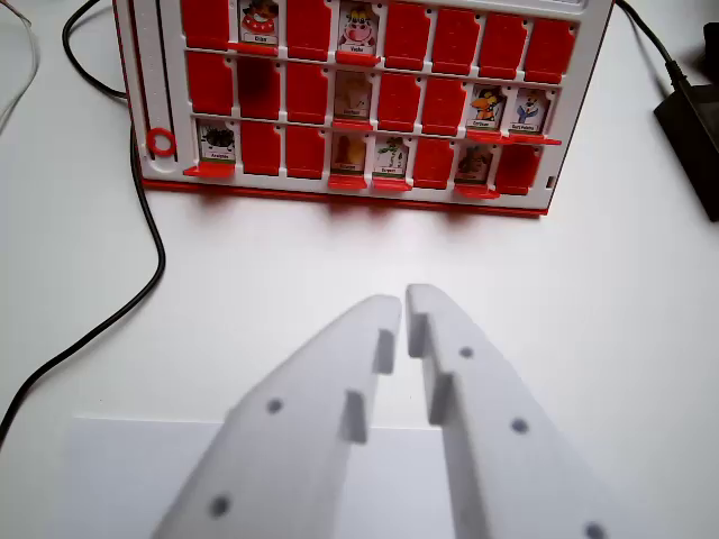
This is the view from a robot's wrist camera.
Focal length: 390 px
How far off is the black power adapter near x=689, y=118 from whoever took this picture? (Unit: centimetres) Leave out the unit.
34.0
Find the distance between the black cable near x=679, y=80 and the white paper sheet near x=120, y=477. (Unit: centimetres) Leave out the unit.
53.7
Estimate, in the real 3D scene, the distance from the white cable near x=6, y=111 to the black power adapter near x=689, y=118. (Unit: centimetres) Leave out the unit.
57.0
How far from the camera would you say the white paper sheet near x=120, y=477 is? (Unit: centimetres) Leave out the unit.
22.7
